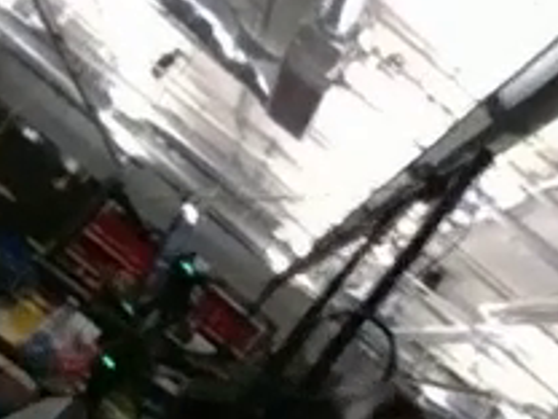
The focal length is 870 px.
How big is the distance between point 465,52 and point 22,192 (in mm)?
2672

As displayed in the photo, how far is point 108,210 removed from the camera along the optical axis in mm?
5098

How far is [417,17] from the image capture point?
391.4cm

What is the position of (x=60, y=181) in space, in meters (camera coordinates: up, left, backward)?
(0.151, 1.254, -5.144)

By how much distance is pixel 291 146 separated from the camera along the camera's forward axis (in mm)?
5230

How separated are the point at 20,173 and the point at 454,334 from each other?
271.3 centimetres

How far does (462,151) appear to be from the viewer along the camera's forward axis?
10.276 ft

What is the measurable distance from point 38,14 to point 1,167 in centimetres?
93.8

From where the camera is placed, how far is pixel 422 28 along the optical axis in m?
3.939

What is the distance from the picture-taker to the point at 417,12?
387.1cm

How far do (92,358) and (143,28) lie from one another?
11.923 ft

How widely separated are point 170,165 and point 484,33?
2.194m

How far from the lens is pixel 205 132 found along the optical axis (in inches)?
206.15

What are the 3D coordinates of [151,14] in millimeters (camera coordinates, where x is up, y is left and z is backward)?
(1139, 746, -5340)

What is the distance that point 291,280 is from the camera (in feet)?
16.473

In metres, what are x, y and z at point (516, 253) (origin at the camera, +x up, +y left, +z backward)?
(-0.255, -1.351, -4.871)

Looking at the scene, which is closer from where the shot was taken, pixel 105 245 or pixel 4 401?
pixel 4 401

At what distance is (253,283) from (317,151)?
87.3cm

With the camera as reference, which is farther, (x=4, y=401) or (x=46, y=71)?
(x=46, y=71)

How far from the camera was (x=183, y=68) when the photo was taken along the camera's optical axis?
529.7cm
